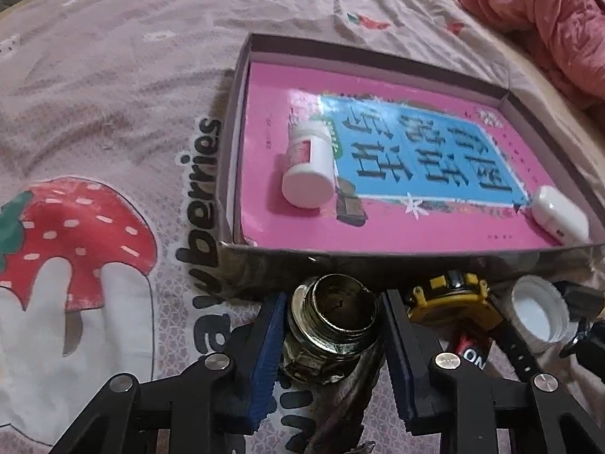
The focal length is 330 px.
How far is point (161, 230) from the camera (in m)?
0.146
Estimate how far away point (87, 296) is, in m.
0.110
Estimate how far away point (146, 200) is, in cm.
15.4
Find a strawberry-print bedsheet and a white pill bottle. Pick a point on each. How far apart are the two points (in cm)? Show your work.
Strawberry-print bedsheet: pixel (67, 147), depth ~ 15.8 cm
White pill bottle: pixel (310, 174), depth ~ 15.8 cm
Difference across the image ~ 16.4 cm
Depth difference = 15.8 - 15.8 = 0.0 cm
Straight-line distance = sqrt(difference across the image**2 + depth difference**2) = sqrt(16.4**2 + 0.0**2) = 16.4 cm
